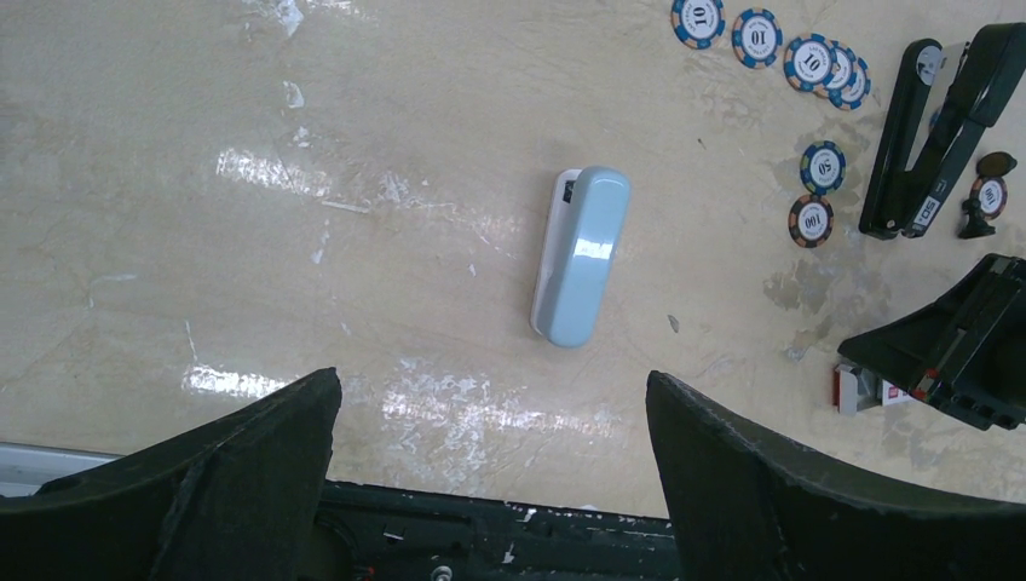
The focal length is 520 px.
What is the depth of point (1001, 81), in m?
0.340
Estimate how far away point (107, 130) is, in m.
0.259
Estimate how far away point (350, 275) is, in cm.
30.0
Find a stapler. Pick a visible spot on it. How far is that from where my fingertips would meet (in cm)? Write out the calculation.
Where the fingertips would meet: pixel (492, 380), depth ~ 14.8 cm
Stapler: pixel (956, 84), depth ~ 35.5 cm
Ahead = object depth - fingertip depth = 35.5 - 14.8 = 20.7 cm
Right of the fingertips ~ 30.8 cm
Down from the fingertips ~ -17.0 cm
Distance = sqrt(ahead**2 + right**2 + down**2) = sqrt(20.7**2 + 30.8**2 + (-17.0)**2) = 40.8 cm
